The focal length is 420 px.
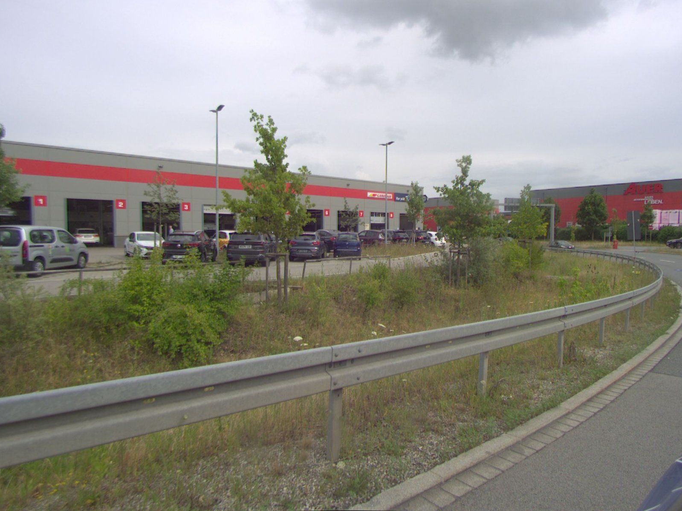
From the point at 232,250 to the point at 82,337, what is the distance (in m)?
9.64

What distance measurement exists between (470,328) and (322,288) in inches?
211

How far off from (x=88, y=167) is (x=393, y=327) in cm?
2782

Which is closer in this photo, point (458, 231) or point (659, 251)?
point (458, 231)

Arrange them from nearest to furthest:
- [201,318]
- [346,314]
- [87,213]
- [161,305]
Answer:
[201,318], [161,305], [346,314], [87,213]

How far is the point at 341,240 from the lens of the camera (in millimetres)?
24727

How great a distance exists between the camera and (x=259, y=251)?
65.0 feet

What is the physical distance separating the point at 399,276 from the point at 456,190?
4830 millimetres

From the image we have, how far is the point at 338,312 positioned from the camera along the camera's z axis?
1470 centimetres

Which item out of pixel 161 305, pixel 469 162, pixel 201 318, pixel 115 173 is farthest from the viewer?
pixel 115 173

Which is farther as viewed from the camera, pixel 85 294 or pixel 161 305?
pixel 161 305

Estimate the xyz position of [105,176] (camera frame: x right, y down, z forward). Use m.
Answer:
(-17.75, -5.79, 32.26)

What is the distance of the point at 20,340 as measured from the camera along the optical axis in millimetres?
9382

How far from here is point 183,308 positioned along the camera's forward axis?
1052 cm

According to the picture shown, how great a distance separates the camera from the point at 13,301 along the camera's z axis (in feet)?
30.3

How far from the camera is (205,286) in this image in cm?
1171

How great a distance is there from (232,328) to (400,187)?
4313 cm

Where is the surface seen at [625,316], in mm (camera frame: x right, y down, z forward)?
(6842, 1416, 10039)

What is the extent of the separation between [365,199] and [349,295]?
3417 centimetres

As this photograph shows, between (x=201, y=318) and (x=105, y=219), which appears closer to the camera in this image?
(x=201, y=318)

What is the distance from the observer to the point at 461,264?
22.1 metres

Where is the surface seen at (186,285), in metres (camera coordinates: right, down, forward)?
(-4.28, 0.81, 11.90)

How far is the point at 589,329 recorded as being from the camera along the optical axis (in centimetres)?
809
